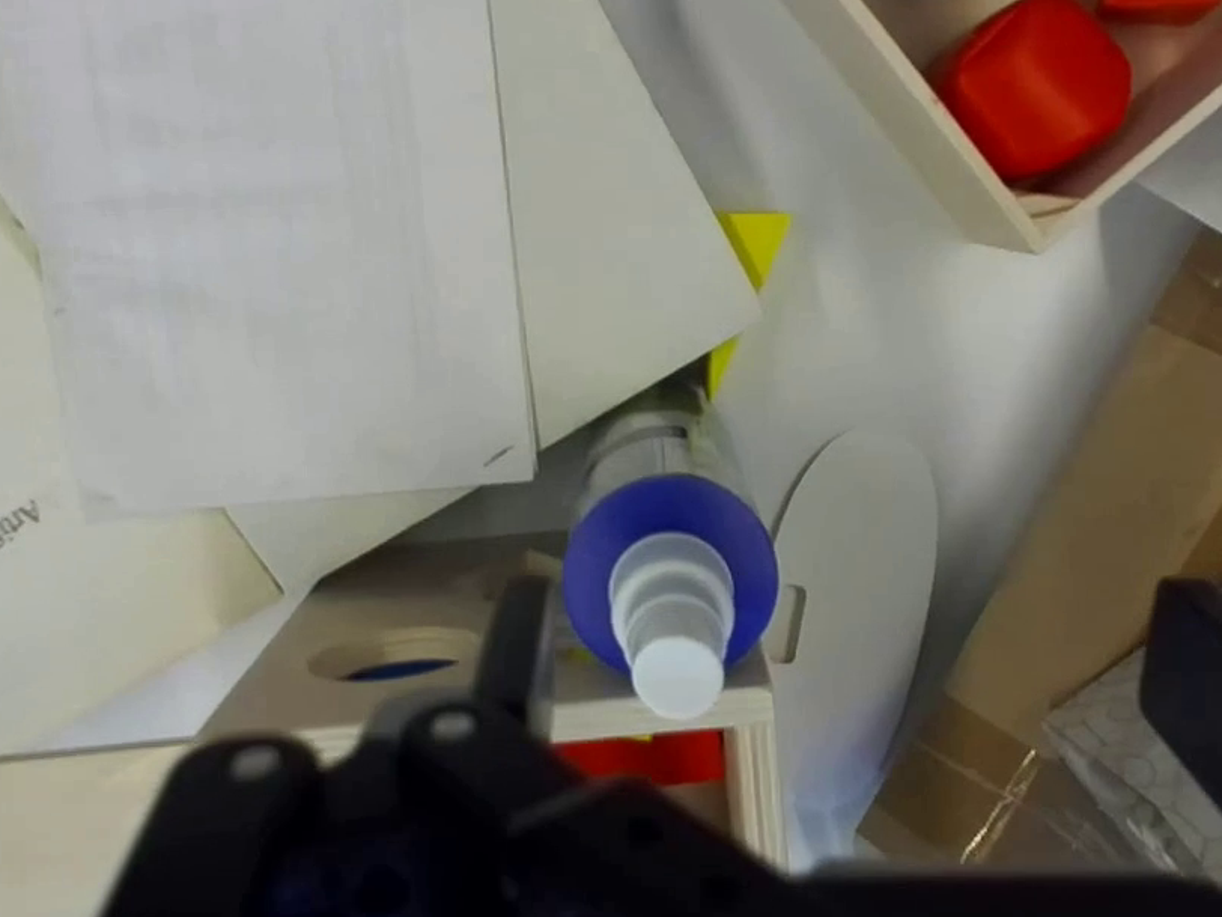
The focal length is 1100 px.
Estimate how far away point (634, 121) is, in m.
0.337
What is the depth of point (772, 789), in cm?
28.2
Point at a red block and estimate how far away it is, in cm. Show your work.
Pixel: (1031, 82)
Opposite edges: (970, 136), (1106, 34)
Apparent size = sqrt((1106 - 970)^2 + (136 - 34)^2) = 170 px
True size: about 4.8 cm
Distance = focal length * true size / apparent size = 1100 * 4.8 / 170 = 31.1 cm
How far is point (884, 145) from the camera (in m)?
0.378
